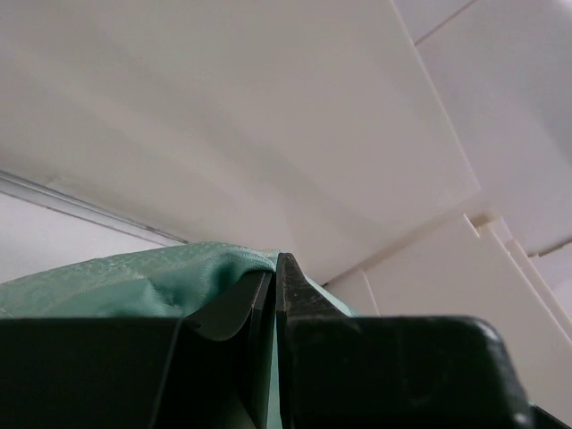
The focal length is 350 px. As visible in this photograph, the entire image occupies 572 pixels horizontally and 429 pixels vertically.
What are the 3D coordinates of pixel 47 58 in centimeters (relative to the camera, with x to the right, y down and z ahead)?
(-27.9, -18.7, 40.1)

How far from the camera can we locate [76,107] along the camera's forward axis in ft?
1.500

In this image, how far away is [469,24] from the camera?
54.8 cm

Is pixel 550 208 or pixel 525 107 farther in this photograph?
pixel 550 208

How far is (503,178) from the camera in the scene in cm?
90.5

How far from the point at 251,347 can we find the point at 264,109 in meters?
0.493

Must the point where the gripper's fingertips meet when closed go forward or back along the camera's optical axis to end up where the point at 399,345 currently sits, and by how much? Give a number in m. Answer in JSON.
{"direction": "back", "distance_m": 0.117}

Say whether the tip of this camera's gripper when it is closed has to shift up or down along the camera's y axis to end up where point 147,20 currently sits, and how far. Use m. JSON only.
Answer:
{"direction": "up", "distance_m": 0.242}

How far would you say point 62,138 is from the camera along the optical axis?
48.8 cm

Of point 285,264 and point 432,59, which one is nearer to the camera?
point 285,264

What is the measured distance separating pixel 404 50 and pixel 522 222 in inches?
35.64

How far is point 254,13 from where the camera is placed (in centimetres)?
41.1

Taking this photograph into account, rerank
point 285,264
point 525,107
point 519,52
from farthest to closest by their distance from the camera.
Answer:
1. point 525,107
2. point 519,52
3. point 285,264

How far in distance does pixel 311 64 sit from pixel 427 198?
51.0 cm

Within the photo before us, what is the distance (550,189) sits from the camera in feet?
3.304

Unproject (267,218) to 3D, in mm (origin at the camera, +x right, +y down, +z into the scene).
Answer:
(-45, -2, 765)

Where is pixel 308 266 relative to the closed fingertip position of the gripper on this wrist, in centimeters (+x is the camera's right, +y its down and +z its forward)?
(6.4, 11.9, 85.8)

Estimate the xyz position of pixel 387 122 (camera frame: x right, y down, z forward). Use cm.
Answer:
(17.3, -16.9, 61.0)

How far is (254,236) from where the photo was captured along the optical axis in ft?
2.659

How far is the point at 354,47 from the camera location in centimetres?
47.6

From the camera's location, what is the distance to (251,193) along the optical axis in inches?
26.91

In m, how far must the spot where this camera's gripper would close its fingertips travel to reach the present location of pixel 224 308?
0.066

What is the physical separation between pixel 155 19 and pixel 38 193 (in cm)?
32.9

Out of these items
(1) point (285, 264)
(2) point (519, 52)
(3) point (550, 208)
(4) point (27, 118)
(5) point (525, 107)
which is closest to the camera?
(1) point (285, 264)

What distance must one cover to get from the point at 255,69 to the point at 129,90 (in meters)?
0.168

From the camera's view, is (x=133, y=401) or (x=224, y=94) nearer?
(x=133, y=401)

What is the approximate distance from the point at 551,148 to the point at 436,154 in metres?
0.370
